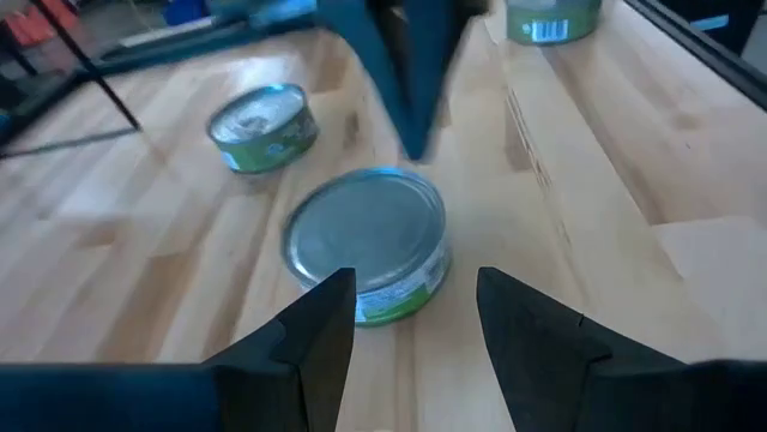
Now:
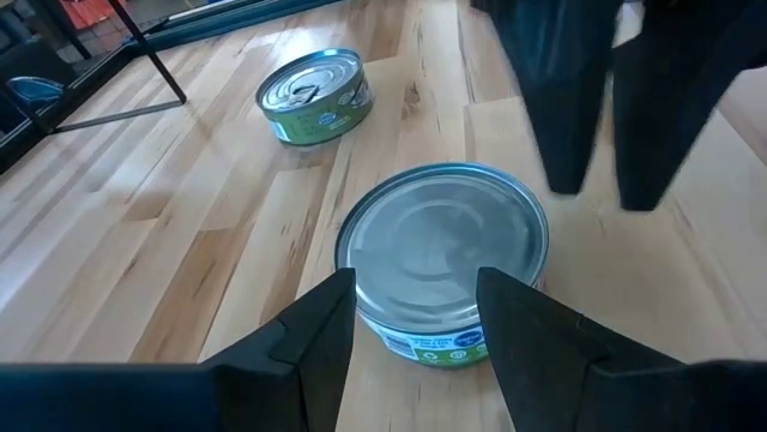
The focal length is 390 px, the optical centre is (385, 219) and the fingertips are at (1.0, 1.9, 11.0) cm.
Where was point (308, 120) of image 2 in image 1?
[257, 150]
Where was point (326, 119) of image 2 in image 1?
[274, 149]
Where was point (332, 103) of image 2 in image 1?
[279, 135]
